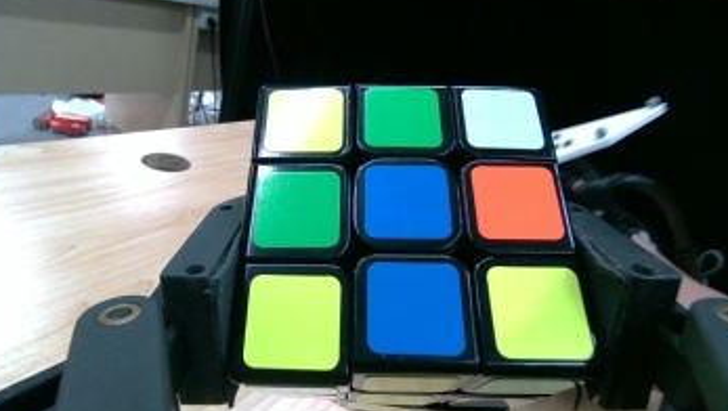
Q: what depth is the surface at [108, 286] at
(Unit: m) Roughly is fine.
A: 0.28 meters or so.
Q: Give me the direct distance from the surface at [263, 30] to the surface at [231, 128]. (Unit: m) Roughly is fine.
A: About 0.96 meters apart.
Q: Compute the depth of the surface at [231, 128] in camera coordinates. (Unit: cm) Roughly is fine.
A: 62 centimeters.
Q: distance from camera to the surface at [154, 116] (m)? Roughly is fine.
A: Around 1.94 meters.
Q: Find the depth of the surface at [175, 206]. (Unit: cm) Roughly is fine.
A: Roughly 40 centimeters.
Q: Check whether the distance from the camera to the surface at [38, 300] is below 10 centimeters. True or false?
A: false
